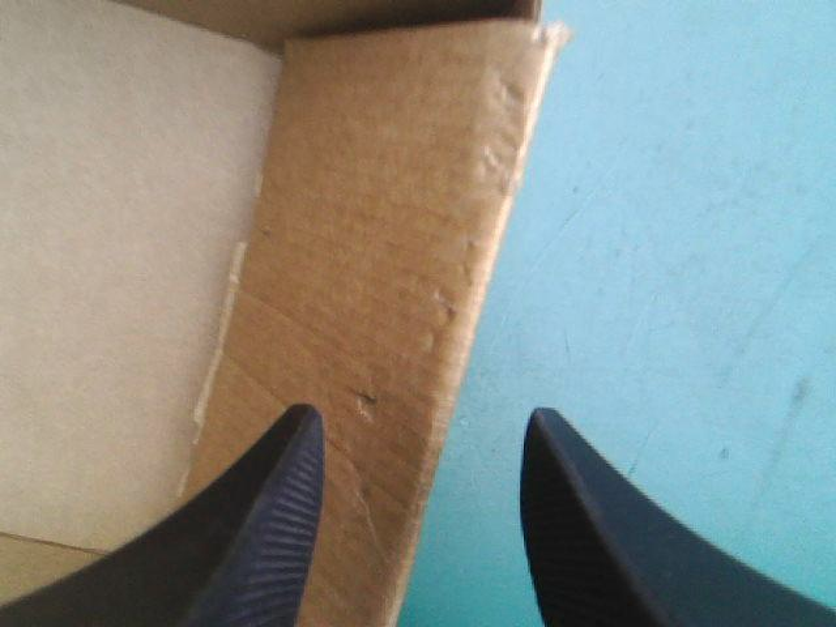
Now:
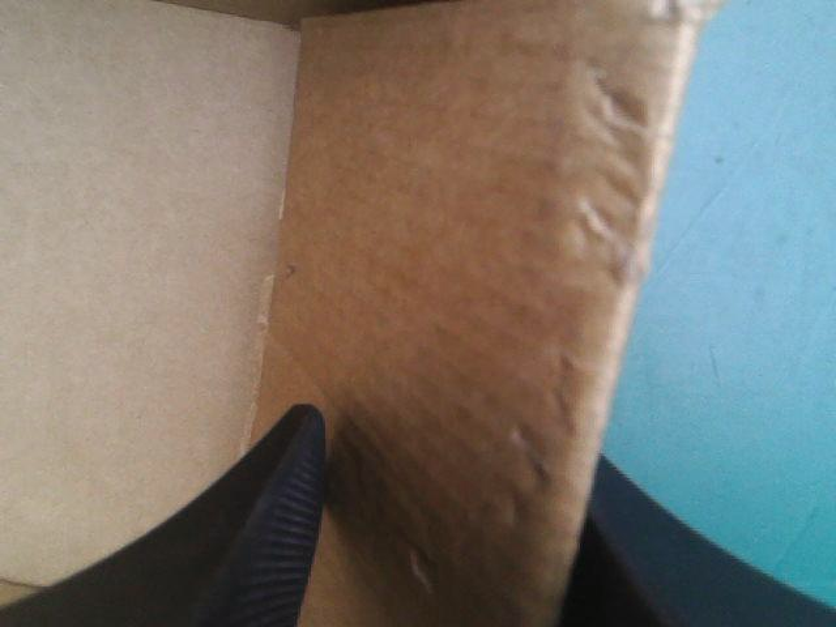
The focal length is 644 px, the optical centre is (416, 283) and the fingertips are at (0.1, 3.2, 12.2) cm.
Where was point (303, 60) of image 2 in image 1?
[285, 71]
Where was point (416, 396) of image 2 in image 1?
[369, 293]
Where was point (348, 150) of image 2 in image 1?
[324, 136]
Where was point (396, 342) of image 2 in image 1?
[356, 261]
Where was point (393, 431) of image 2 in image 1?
[349, 323]
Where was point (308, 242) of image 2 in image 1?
[283, 209]
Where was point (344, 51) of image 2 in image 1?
[323, 63]
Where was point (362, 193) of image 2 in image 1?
[334, 165]
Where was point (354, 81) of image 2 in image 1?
[332, 85]
